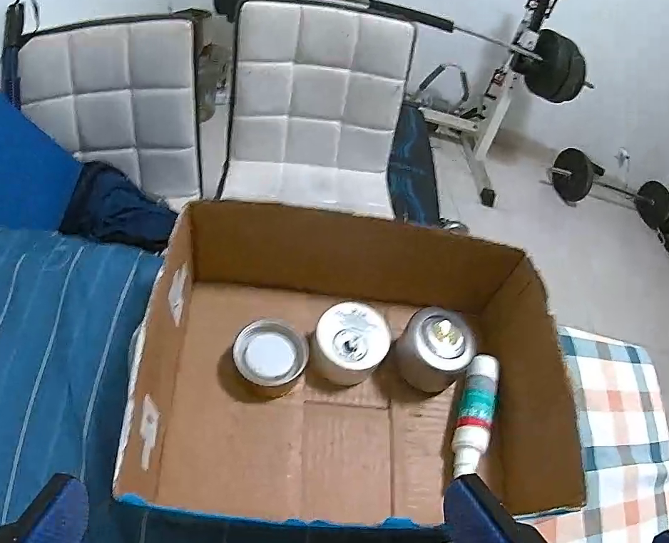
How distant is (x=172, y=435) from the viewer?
326 millimetres

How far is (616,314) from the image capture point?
170.6 centimetres

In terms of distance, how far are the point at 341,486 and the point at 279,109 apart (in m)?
0.861

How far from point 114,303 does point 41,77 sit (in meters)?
0.639

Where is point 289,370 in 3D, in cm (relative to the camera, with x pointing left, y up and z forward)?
(3.8, -8.4, 36.6)

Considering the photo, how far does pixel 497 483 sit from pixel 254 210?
33.3 cm

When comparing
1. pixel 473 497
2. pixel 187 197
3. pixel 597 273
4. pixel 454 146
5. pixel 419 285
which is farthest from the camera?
pixel 454 146

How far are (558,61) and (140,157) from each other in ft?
5.168

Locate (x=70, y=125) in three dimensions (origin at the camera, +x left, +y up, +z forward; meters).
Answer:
(0.532, 0.333, 0.764)

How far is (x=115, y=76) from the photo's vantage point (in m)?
0.728

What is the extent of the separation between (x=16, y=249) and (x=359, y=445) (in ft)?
1.367

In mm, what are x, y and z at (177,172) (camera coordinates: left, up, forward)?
(333, 226, 901)

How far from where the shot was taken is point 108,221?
744mm

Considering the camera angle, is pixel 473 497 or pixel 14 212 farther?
pixel 14 212

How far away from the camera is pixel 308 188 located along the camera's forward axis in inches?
40.77

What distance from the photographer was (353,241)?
0.401 m

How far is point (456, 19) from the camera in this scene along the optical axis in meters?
1.748

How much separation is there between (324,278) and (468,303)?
0.160 metres

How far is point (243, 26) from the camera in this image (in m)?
0.821

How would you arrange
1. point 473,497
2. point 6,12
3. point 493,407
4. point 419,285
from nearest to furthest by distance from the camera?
point 473,497 → point 493,407 → point 419,285 → point 6,12

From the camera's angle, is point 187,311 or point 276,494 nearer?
point 276,494

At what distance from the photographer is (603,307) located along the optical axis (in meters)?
1.702

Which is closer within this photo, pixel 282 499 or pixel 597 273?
pixel 282 499
